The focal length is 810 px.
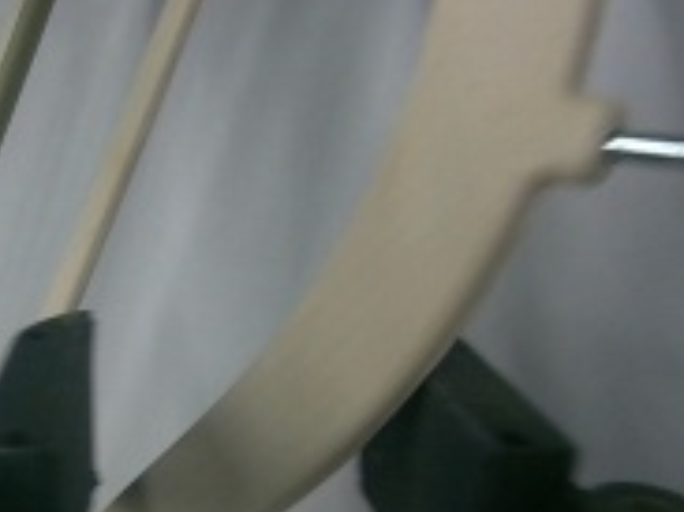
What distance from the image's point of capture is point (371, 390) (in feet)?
0.255

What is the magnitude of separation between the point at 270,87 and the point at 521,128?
0.318ft

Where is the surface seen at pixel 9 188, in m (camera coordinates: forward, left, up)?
(0.208, 0.089, 0.019)

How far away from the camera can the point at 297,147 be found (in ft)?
0.510

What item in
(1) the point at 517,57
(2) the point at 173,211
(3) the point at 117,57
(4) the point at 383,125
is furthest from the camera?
(3) the point at 117,57

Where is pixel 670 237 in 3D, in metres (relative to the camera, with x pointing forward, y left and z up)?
(0.116, -0.041, 0.002)

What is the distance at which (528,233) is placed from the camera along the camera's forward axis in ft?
0.414

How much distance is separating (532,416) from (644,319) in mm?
44

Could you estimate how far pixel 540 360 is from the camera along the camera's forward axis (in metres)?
0.121

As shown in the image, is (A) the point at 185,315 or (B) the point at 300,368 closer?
(B) the point at 300,368

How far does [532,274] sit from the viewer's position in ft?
0.408

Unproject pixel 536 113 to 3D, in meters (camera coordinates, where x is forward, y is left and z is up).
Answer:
(0.073, -0.015, 0.012)

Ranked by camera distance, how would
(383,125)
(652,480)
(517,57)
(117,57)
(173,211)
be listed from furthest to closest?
1. (117,57)
2. (173,211)
3. (383,125)
4. (652,480)
5. (517,57)

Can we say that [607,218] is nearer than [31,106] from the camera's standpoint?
Yes

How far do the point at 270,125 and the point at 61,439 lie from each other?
9.9 cm

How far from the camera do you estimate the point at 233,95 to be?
16.9 cm

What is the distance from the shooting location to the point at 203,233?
6.41 inches

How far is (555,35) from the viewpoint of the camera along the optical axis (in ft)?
0.242

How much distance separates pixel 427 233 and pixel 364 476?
1.46 inches

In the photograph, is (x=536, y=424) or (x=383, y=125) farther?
(x=383, y=125)

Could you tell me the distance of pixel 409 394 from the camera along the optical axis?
3.12 inches

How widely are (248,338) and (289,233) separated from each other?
0.81 inches

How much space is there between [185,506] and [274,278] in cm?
7.0
